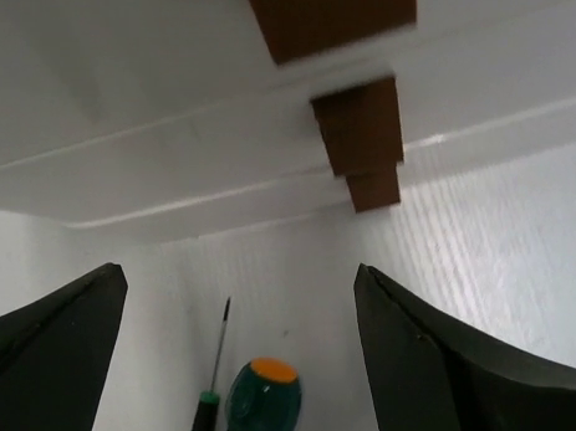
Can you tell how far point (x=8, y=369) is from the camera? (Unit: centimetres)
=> 7.8 centimetres
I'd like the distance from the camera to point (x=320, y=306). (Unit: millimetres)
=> 245 millimetres
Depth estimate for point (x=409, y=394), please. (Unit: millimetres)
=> 99 millimetres
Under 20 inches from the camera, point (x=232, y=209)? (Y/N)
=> Y
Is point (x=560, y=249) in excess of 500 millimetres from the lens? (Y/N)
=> N
